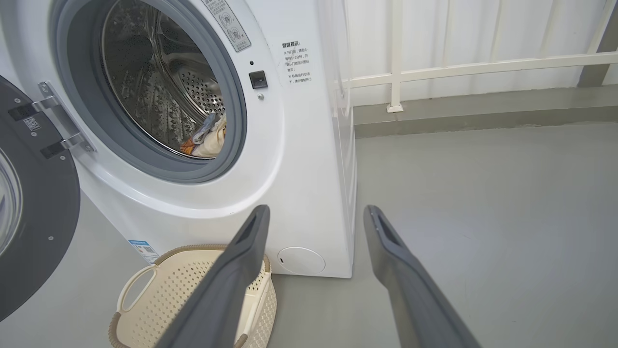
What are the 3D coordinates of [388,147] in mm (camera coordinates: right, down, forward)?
(333, -115, 1001)

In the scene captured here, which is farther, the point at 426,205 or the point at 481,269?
the point at 426,205

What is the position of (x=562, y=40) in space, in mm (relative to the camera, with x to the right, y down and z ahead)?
(1005, -536, 880)

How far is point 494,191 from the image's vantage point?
67.2 centimetres

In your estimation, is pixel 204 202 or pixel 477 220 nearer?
pixel 204 202

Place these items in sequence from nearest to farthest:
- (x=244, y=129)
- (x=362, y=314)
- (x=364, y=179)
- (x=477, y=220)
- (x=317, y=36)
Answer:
(x=317, y=36)
(x=244, y=129)
(x=362, y=314)
(x=477, y=220)
(x=364, y=179)

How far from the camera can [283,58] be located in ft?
0.92

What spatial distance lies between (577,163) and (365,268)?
0.77 m

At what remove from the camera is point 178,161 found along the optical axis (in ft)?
1.55

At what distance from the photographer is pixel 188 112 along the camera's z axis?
676mm

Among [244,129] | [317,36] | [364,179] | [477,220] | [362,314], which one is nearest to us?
[317,36]

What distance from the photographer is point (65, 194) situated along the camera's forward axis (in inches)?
15.83

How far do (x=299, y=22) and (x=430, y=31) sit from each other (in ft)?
3.21

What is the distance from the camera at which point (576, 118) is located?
0.90m

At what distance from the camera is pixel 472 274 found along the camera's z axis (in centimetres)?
48.3

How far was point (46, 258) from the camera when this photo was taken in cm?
38.0

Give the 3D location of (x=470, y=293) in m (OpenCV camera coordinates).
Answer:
(0.312, 0.229, 0.451)

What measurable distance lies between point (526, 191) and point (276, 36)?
0.77 m

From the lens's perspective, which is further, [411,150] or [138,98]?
[411,150]

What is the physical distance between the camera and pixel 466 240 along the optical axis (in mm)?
552

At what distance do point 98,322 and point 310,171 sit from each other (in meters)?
0.65

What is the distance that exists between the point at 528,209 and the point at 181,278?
0.87m

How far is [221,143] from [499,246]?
2.129ft
